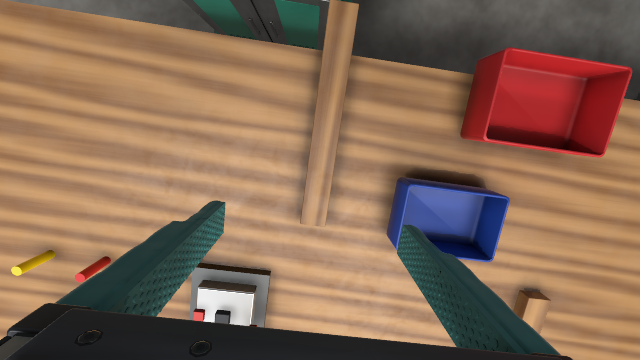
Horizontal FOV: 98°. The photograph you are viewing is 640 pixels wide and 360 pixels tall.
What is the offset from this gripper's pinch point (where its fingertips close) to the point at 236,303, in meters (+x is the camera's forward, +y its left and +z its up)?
(0.343, 0.159, -0.206)

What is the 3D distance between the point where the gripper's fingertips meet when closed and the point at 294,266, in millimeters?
417

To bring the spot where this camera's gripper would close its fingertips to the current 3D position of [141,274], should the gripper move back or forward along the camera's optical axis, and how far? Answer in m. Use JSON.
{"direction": "back", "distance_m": 0.101}

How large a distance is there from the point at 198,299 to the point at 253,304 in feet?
0.35

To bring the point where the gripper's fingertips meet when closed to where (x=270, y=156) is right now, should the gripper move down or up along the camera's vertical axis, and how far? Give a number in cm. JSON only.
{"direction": "up", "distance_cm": 8.1}

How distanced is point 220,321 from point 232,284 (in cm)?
6.9

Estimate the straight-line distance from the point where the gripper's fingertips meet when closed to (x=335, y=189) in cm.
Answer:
35.9

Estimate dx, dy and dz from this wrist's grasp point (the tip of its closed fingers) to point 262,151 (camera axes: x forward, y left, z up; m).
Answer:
(0.338, 0.107, 0.091)

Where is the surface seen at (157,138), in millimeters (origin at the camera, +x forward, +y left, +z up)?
(532, 309, 79)

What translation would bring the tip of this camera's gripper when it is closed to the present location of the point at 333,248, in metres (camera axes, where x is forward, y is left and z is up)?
(0.382, -0.033, -0.108)

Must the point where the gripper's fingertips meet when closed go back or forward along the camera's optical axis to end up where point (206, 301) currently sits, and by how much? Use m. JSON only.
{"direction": "forward", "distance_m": 0.340}

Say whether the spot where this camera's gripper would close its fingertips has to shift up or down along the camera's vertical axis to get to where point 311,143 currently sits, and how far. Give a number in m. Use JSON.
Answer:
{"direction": "up", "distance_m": 0.102}

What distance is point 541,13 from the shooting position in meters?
1.30

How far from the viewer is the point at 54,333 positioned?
61 mm

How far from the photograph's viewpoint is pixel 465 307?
0.12m

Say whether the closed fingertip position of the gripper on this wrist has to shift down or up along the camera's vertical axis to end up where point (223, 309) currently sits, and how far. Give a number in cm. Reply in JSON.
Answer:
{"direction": "down", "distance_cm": 21.9}

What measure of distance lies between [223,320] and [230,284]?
0.07 meters

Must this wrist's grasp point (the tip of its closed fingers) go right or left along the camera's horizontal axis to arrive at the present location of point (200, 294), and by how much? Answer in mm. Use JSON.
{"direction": "left", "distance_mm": 227}

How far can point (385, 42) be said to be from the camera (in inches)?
51.37

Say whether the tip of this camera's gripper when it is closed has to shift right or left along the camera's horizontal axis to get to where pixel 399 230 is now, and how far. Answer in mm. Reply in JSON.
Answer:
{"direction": "right", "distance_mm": 149}
